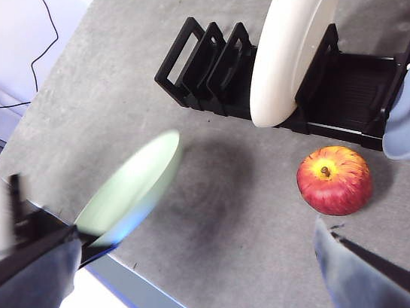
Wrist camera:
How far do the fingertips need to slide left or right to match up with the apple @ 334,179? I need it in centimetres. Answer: My estimate is 13.4 cm to the right.
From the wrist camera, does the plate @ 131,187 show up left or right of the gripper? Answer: Left!
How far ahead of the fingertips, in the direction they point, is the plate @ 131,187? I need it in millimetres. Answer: The plate @ 131,187: 304 mm.
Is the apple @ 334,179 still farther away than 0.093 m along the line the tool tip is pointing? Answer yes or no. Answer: Yes.
